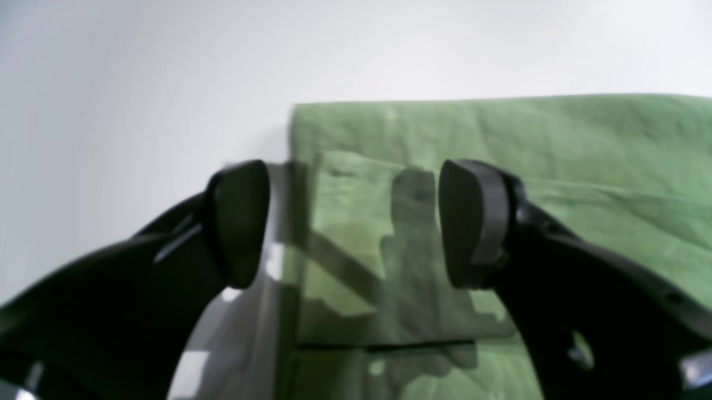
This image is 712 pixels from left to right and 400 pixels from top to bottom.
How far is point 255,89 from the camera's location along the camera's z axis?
0.558ft

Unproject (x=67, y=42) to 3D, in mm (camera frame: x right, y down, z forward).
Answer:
(-178, -97, 179)

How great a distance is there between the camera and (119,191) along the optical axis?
0.509 ft

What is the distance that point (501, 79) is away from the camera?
0.172 metres

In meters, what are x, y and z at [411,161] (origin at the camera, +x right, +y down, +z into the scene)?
(0.026, -0.021, 0.157)

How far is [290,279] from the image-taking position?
0.473 ft

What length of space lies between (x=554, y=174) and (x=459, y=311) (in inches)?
3.45

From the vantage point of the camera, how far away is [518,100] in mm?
166

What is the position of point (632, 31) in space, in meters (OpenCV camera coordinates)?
(0.165, -0.105, 0.181)

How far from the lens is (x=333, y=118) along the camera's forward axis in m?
0.162

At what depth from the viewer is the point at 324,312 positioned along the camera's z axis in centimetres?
13.7

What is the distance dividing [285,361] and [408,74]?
16.2cm

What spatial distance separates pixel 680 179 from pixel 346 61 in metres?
0.190

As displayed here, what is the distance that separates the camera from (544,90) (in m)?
0.171

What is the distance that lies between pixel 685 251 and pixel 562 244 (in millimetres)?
145

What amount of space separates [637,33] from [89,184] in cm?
32.6

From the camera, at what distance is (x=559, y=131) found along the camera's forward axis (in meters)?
0.162

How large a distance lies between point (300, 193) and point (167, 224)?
0.084 meters
